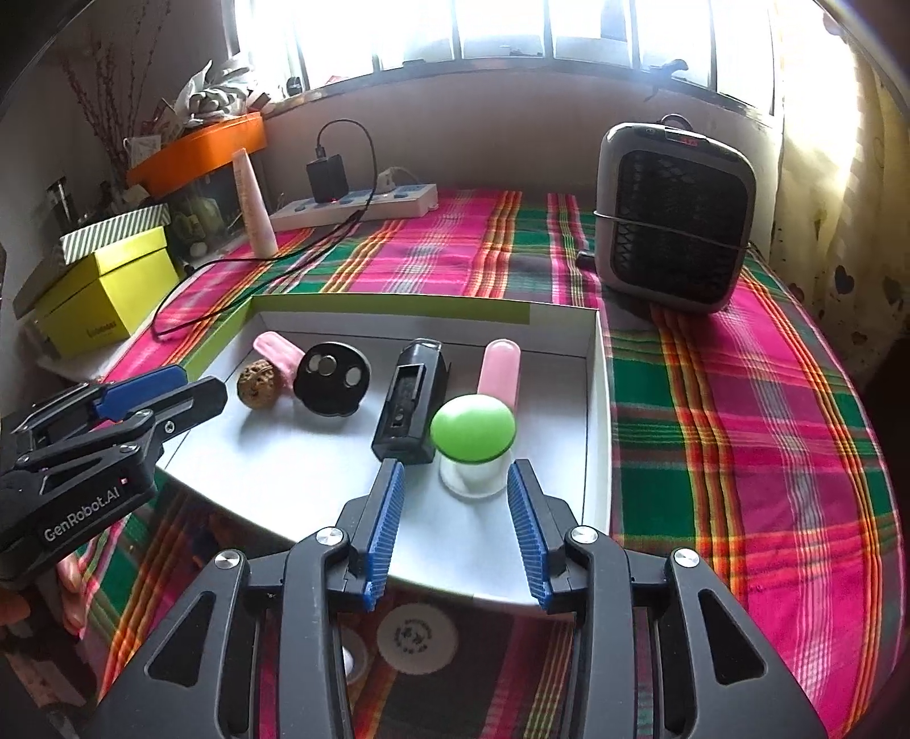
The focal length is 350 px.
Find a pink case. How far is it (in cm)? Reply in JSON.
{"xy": [499, 366], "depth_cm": 16.4}
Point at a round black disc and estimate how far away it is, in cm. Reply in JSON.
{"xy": [333, 378], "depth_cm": 18.2}
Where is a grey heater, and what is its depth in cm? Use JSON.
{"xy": [676, 219], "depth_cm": 17.7}
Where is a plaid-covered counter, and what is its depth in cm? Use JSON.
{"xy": [739, 426], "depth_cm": 15.0}
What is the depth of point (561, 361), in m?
0.20
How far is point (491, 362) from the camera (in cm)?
16.6
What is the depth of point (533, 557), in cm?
8.0
